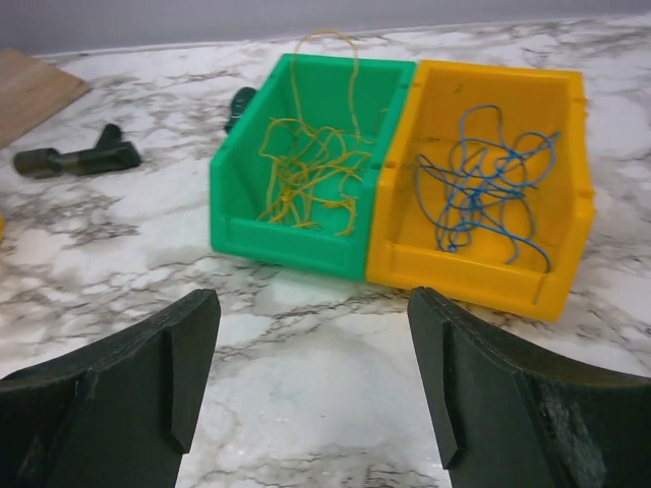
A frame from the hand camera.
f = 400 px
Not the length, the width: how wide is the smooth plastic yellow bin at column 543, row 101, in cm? approx. 12.1 cm
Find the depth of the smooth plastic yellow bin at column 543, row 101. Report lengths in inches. approx. 11.6 in
